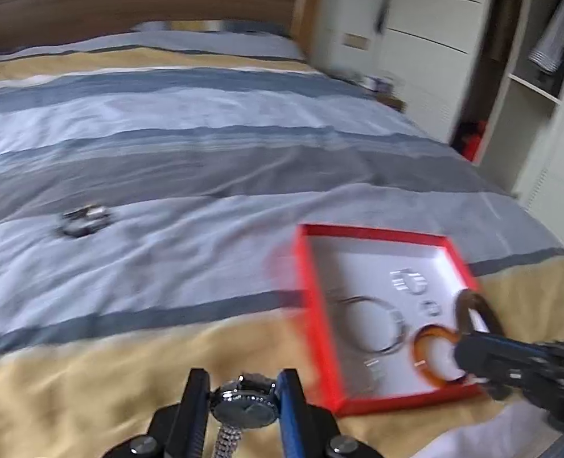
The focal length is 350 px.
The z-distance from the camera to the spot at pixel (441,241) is 42.7 centimeters.
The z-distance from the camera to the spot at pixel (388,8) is 182.9 centimeters.
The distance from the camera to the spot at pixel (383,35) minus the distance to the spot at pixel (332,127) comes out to 115.9 centimeters.
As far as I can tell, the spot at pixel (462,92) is 146.9 centimeters from the camera.
